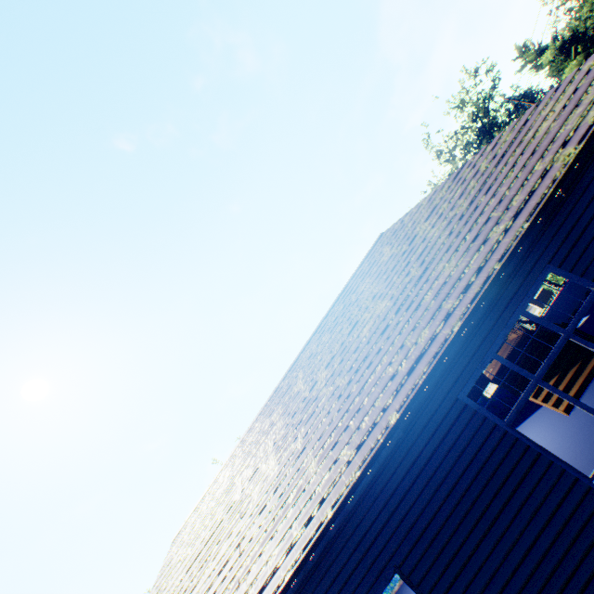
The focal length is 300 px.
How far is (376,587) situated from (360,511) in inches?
42.9

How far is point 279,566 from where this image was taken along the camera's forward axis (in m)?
5.75

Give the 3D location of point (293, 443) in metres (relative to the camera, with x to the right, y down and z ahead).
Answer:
(-0.09, 4.01, 8.16)

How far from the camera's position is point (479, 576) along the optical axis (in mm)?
4594

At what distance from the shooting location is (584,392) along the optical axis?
27.8 ft

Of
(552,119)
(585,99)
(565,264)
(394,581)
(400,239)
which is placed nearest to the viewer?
(565,264)

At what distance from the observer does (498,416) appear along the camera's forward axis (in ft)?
42.7

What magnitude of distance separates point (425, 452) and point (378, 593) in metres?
2.43

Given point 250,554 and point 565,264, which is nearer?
point 565,264

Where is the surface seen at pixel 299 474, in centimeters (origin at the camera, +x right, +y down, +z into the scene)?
(5, 420, 702)

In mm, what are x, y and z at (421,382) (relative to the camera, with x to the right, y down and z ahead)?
(2266, 1558, 5391)

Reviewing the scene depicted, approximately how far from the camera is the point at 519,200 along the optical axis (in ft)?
19.7

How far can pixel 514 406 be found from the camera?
4.98 m

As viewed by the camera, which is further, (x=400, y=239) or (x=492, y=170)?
(x=400, y=239)

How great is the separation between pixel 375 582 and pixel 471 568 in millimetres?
1577

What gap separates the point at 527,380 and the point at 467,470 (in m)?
7.34

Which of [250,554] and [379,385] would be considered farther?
[250,554]

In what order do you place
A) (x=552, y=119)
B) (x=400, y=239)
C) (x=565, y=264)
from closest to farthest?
1. (x=565, y=264)
2. (x=552, y=119)
3. (x=400, y=239)

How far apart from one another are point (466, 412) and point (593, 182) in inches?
188

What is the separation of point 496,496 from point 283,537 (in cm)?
415

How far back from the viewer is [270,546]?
20.9 feet

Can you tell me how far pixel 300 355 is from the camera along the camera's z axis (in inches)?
472

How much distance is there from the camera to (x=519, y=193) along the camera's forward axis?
6.14m
